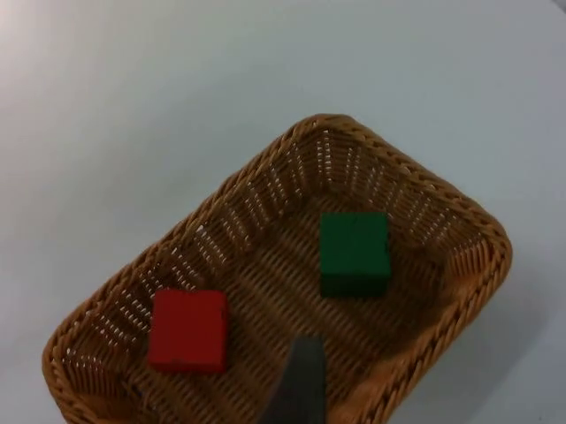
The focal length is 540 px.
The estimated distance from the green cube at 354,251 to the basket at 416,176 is 7.8 cm.
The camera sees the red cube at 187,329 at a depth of 36.0 cm.
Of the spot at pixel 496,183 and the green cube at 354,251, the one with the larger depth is the spot at pixel 496,183.
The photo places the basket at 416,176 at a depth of 40.4 cm.
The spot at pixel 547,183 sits 47.1 cm from the camera.
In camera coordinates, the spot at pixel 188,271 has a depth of 41.1 cm.
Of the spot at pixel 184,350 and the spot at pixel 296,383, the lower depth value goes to the spot at pixel 296,383.
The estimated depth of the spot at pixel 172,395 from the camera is 39.2 cm.
